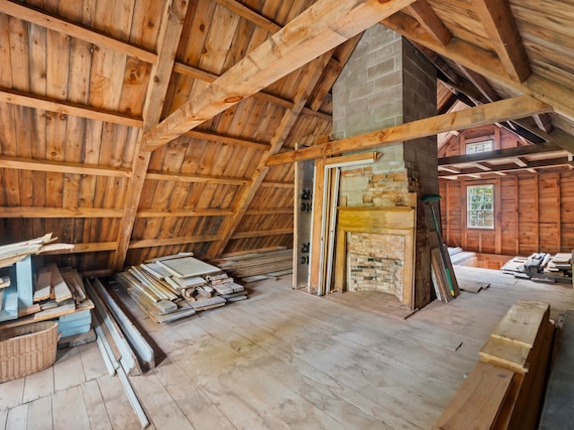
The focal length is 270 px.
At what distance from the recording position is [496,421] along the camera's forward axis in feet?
3.89

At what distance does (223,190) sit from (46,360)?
3311 mm

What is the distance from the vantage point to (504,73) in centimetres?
222

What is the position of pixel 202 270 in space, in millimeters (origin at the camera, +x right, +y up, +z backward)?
(-1387, -903, -4442)

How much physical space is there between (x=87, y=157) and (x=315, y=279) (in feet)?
12.1

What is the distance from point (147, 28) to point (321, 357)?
3.73 m

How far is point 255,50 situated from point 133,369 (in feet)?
8.91

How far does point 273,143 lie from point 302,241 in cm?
178

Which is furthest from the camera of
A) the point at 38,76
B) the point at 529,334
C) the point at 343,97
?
the point at 343,97

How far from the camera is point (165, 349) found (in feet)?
9.25

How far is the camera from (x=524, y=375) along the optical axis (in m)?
1.46

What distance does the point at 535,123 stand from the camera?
409 cm

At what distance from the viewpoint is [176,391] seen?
2.18m

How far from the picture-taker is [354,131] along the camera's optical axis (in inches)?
173

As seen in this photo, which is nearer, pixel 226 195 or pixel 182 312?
pixel 182 312

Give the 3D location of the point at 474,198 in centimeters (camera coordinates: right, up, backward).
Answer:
(679, 59, -1019)

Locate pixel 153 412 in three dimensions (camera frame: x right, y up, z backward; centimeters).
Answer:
(-96, -142, -195)

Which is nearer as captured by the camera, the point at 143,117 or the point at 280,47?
the point at 280,47

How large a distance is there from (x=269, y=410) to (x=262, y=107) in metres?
3.79

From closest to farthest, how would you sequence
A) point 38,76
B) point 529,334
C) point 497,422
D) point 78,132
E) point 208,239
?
point 497,422 < point 529,334 < point 38,76 < point 78,132 < point 208,239

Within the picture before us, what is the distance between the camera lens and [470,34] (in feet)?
7.53

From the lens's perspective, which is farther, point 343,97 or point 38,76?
point 343,97

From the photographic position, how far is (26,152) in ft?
10.1
